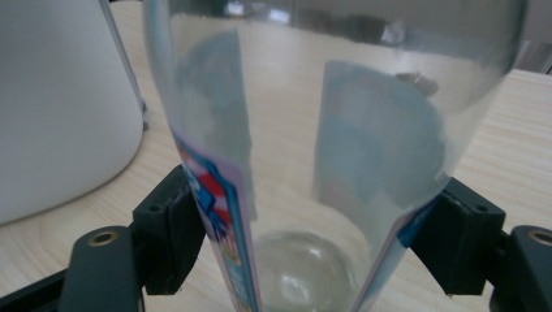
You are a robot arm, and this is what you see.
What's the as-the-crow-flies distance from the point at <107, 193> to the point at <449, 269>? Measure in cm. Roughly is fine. 19 centimeters
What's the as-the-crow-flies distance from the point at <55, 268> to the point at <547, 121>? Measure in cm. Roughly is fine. 35 centimeters
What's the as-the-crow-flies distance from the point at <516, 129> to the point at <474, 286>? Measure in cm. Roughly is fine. 20 centimeters
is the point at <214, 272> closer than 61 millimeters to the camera nope
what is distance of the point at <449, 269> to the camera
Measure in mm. 74 millimeters
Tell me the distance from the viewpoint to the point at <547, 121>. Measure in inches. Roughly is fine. 9 inches
